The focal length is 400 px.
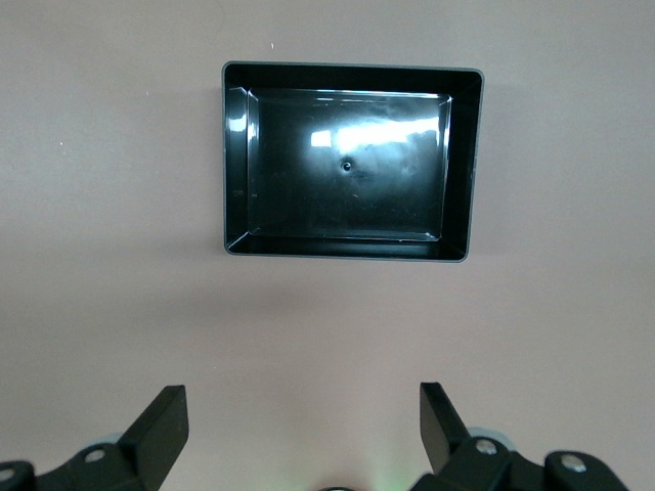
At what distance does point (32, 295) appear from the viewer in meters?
0.64

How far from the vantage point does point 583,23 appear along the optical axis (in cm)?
55.6

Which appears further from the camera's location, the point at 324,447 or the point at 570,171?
the point at 324,447

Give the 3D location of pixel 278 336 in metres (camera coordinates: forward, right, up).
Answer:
(0.644, -0.083, -0.145)

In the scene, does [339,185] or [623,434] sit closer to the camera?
[339,185]

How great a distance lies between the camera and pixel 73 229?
2.039 ft

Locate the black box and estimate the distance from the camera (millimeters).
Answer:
(467, 163), 528 millimeters

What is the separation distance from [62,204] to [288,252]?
1.227ft

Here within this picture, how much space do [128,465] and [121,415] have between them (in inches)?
27.07

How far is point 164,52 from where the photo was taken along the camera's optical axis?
57.6 cm

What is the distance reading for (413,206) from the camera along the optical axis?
606 millimetres

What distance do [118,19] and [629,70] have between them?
0.74m

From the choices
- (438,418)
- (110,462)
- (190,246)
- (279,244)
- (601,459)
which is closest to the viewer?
(110,462)

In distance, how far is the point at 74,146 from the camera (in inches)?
23.61

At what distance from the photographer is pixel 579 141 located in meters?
0.58

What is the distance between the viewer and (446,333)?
638mm

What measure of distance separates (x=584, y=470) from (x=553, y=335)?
62.7 cm

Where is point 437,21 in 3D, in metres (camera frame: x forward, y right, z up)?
(0.562, 0.154, 0.322)
